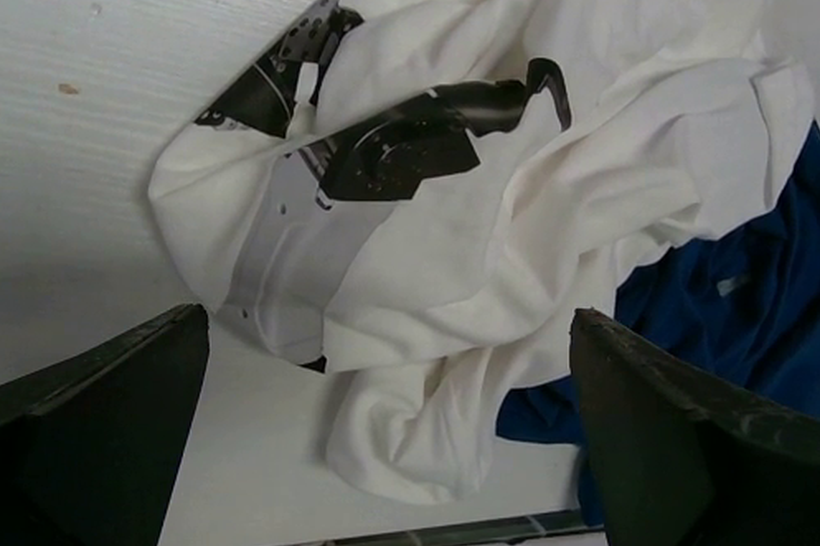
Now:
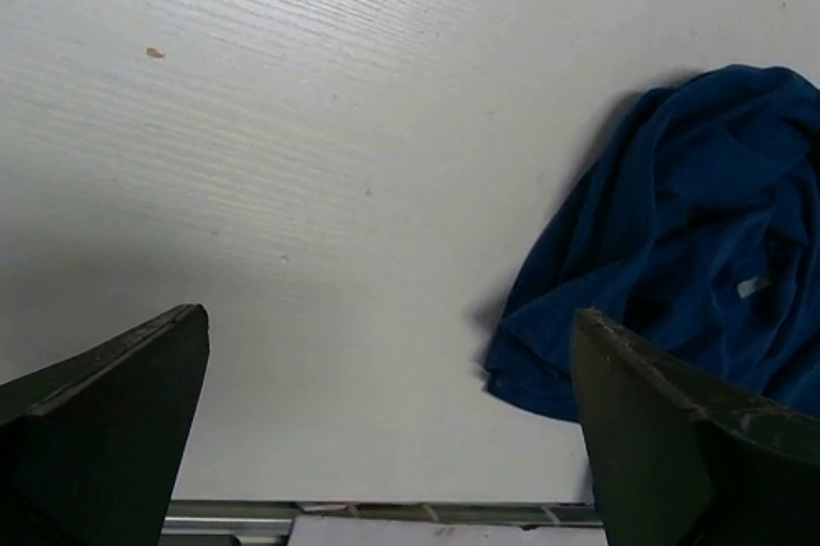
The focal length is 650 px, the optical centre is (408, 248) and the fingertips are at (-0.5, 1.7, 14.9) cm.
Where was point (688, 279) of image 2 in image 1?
[666, 284]
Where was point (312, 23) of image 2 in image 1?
[249, 42]
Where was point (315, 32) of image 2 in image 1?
[253, 51]
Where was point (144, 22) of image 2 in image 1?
[53, 54]
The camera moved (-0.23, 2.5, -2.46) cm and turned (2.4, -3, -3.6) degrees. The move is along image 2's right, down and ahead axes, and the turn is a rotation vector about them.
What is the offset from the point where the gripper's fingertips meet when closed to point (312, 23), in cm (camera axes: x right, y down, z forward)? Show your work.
Match in image 1: (249, 42)
Lens distortion: small
Corrected for the turn = (249, 42) rotated by (-2.4, 3, 3.6) degrees = (298, 65)
Parallax in y = 65 - 23 = 42 px
Pixels from centre = 65 - 248 = -183 px
Depth = (focal length * move down - pixels from centre * move ahead) / parallax = (650 * 2.5 - (-183) * (-2.46)) / 42 = (1625 - 450.18) / 42 = 1174.82 / 42 = 28.0 cm
Right of the camera = (x - centre x) * depth / focal length = (312 - 408) * 28.0 / 650 = -4.1 cm
Down from the camera = (y - centre y) * depth / focal length = (23 - 248) * 28.0 / 650 = -9.7 cm
From the fingertips = (right, down, depth) - fingertips = (-4.1, -9.7, 28.0) - (-0.5, 1.7, 14.9) = (-3.6, -11.4, 13.1) cm
If I closed now, would that point be between the fingertips? no
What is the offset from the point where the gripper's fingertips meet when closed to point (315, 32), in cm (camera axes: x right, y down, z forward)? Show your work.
Match in image 1: (253, 51)
Lens distortion: small
Corrected for the turn = (253, 51) rotated by (-2.4, 3, 3.6) degrees = (302, 74)
Parallax in y = 74 - 32 = 42 px
Pixels from centre = 74 - 248 = -174 px
Depth = (focal length * move down - pixels from centre * move ahead) / parallax = (650 * 2.5 - (-174) * (-2.46)) / 42 = (1625 - 428.04) / 42 = 1196.96 / 42 = 28.5 cm
Right of the camera = (x - centre x) * depth / focal length = (315 - 408) * 28.5 / 650 = -4.1 cm
Down from the camera = (y - centre y) * depth / focal length = (32 - 248) * 28.5 / 650 = -9.5 cm
From the fingertips = (right, down, depth) - fingertips = (-4.1, -9.5, 28.5) - (-0.5, 1.7, 14.9) = (-3.6, -11.2, 13.6) cm
If I closed now, would that point be between the fingertips? no
